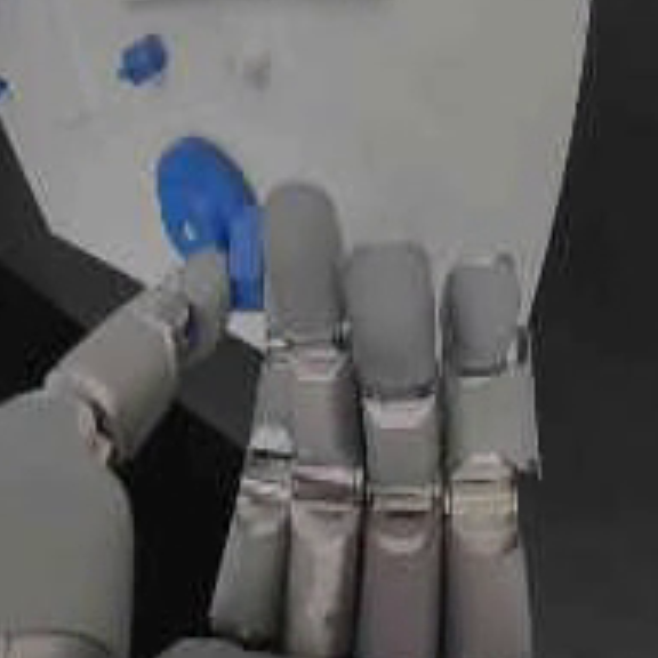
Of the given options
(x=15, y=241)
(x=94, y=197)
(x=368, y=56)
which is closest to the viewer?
(x=368, y=56)

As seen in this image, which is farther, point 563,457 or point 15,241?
point 15,241

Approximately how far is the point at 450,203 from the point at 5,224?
0.52m

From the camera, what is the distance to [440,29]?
12.2 centimetres

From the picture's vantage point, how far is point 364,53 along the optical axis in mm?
137

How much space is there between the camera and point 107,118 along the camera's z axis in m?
0.23

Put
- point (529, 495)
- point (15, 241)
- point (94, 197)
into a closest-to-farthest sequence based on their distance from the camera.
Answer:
point (529, 495)
point (94, 197)
point (15, 241)

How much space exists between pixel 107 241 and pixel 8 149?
14.3 cm

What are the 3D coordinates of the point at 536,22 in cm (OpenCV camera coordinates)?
(5.5, -6.1, 10.8)

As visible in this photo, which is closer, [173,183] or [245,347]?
[173,183]

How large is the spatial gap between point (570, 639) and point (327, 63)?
28.1cm

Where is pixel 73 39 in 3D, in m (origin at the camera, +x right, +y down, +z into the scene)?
(-0.119, -0.120, 0.194)

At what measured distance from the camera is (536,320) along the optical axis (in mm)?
167

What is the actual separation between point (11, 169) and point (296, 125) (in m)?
0.34

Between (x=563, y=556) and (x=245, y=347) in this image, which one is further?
(x=245, y=347)

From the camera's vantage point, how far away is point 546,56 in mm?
112

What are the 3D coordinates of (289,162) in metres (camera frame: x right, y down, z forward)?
(-0.014, -0.051, 0.179)

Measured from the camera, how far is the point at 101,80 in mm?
208

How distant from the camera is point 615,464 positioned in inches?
6.87

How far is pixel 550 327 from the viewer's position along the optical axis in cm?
16.5

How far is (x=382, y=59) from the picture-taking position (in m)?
0.14

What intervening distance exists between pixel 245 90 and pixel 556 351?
5.42 inches

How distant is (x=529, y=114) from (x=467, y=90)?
0.71 inches
